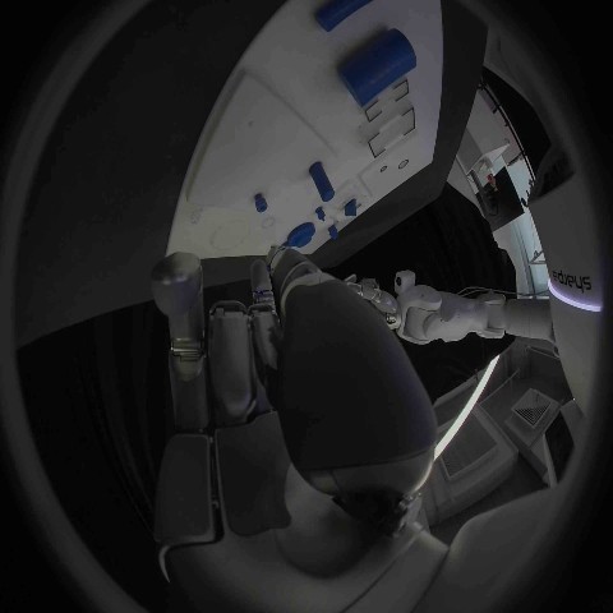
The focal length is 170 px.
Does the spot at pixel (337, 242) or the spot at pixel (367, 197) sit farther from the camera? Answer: The spot at pixel (337, 242).
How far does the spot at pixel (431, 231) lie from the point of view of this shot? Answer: 97 cm.
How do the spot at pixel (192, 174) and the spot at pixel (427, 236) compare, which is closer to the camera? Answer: The spot at pixel (192, 174).
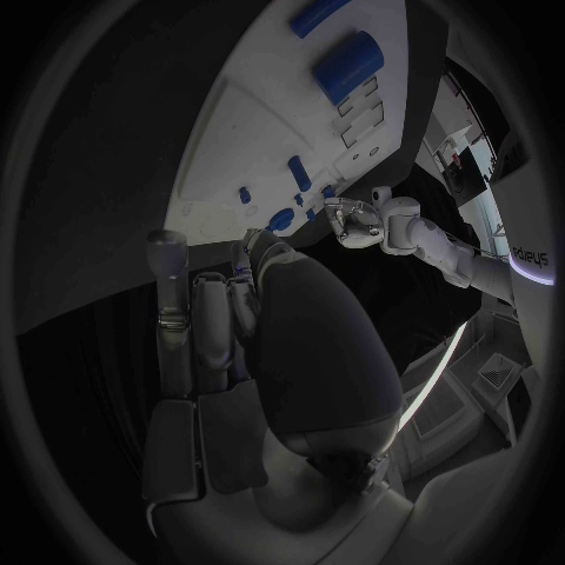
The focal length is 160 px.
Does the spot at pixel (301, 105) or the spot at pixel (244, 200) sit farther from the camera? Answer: The spot at pixel (244, 200).
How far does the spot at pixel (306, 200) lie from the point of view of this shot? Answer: 33 cm.
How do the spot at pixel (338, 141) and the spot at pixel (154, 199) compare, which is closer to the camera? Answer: The spot at pixel (154, 199).
